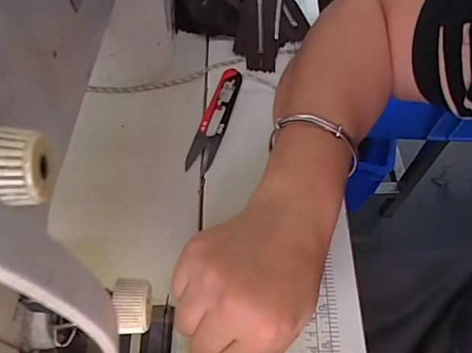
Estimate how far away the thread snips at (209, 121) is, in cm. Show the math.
Edge pixels: (231, 67), (188, 170)
Real size ≈ 9.2 cm
Size in the image = √((231 − 188)² + (170 − 67)²) = 112 px
Focal length ≈ 430 px
Depth = focal length × real size ÷ size in the image = 430 × 9.2 ÷ 112 = 35.3 cm
